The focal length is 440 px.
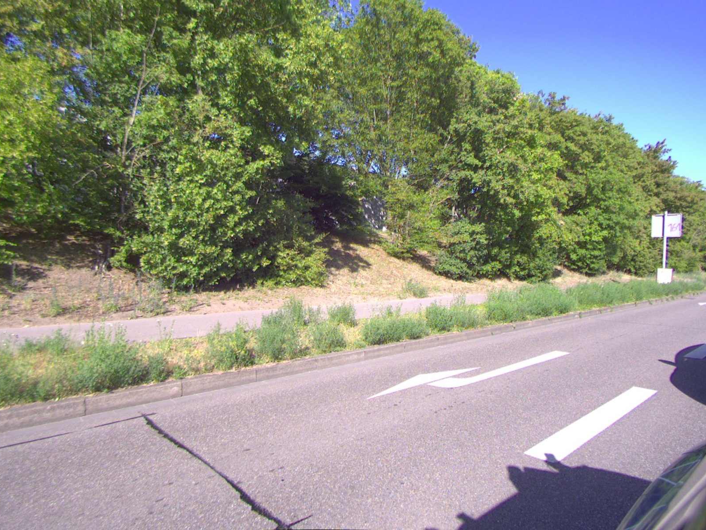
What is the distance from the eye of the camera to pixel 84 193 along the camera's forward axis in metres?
9.74

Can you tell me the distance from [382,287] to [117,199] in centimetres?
841

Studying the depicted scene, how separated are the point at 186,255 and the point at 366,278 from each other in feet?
22.1

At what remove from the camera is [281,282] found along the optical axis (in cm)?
1242

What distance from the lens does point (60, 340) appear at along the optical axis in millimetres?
5518

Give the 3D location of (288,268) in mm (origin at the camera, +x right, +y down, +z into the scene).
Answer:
(-1909, 104, 12813)

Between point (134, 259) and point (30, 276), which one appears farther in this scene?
point (134, 259)

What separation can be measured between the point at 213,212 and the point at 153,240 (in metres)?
1.46

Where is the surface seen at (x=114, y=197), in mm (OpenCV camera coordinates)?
(-6238, -1707, 11010)

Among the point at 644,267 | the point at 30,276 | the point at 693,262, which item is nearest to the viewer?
the point at 30,276

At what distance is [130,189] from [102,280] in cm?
293

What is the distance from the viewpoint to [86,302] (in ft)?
27.7

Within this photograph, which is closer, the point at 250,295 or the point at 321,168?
the point at 250,295

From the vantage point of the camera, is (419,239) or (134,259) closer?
(134,259)

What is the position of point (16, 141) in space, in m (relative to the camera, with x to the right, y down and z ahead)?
(-6.97, -2.46, 8.53)

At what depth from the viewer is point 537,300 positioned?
460 inches

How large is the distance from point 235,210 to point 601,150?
1096 inches

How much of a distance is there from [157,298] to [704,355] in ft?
33.7

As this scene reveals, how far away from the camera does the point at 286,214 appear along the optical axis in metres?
12.8

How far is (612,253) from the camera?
30.7 m

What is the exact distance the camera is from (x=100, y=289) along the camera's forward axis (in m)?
9.18

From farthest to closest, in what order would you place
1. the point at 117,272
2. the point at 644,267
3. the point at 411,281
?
the point at 644,267, the point at 411,281, the point at 117,272

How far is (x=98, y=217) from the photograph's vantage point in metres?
9.87
